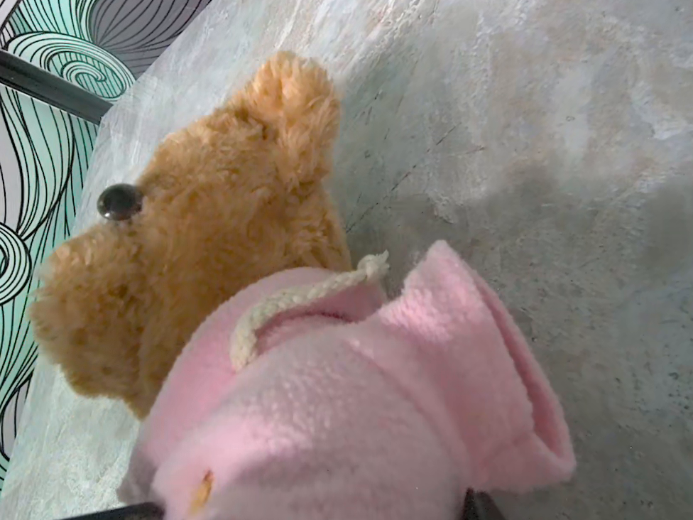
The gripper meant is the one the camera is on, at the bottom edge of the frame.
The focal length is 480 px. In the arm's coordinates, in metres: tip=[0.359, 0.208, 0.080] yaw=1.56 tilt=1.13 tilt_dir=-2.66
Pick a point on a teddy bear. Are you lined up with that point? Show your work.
Teddy bear: at (225, 214)
Going straight down, the gripper lands at: (360, 518)
Gap right in the picture ≈ -0.062 m
Gap up in the picture ≈ 0.087 m
Picture right, in the arm's axes = (cos(yaw), sin(yaw)) = (cos(1.56), sin(1.56)) = (0.011, 1.000)
Picture up, in the arm's axes = (-sin(yaw), cos(yaw)) = (-1.000, 0.011)
Move = gap right · picture right + gap up · picture up = -0.062 · (0.011, 1.000) + 0.087 · (-1.000, 0.011) = (-0.088, -0.061) m
New position = tip + move = (0.359, 0.208) + (-0.088, -0.061) = (0.271, 0.147) m
Length of the move = √((-0.088)² + (-0.061)²) = 0.107 m
Lined up (within 0.02 m)? 0.107 ≥ 0.02, so no
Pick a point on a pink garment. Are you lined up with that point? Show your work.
Pink garment: at (385, 406)
Going straight down, the gripper lands at: (360, 518)
Gap right in the picture ≈ 0.016 m
Gap up in the picture ≈ 0.017 m
Picture right, in the arm's axes = (cos(yaw), sin(yaw)) = (cos(1.56), sin(1.56)) = (0.011, 1.000)
Picture up, in the arm's axes = (-sin(yaw), cos(yaw)) = (-1.000, 0.011)
Move = gap right · picture right + gap up · picture up = 0.016 · (0.011, 1.000) + 0.017 · (-1.000, 0.011) = (-0.017, 0.016) m
New position = tip + move = (0.359, 0.208) + (-0.017, 0.016) = (0.342, 0.224) m
Length of the move = √((-0.017)² + 0.016²) = 0.023 m
Lined up (within 0.02 m)? 0.023 ≥ 0.02, so no
